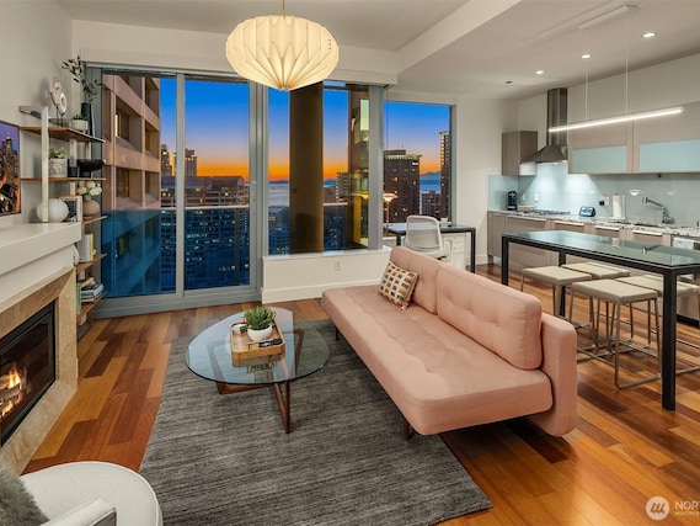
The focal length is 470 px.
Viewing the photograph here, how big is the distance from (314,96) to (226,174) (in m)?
1.36

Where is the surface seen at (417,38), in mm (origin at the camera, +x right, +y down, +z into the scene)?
(720, -2376, 4936)

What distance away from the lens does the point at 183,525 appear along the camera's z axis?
1.84m

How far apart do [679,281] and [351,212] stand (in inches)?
138

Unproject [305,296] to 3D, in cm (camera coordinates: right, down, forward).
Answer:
(-51, 38, 542)

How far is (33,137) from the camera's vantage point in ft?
11.4

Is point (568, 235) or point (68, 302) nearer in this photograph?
point (68, 302)

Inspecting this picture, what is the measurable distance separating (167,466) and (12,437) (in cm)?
73

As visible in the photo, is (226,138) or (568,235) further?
(226,138)

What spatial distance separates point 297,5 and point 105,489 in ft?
12.9

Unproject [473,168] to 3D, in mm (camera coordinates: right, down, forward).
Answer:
(1933, -1487, 7272)

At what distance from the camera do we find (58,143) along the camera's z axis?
158 inches

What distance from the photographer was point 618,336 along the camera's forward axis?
9.72ft

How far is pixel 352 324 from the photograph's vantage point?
3146 mm

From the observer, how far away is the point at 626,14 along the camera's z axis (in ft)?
11.7

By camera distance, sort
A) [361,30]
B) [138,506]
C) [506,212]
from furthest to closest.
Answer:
[506,212]
[361,30]
[138,506]

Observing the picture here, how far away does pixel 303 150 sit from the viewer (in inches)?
216

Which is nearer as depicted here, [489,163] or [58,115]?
[58,115]

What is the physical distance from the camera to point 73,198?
12.1 ft

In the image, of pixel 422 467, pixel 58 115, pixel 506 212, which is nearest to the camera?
pixel 422 467

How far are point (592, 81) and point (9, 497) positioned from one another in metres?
6.83

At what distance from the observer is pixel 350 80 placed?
534cm

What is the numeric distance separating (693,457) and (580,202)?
15.7 feet
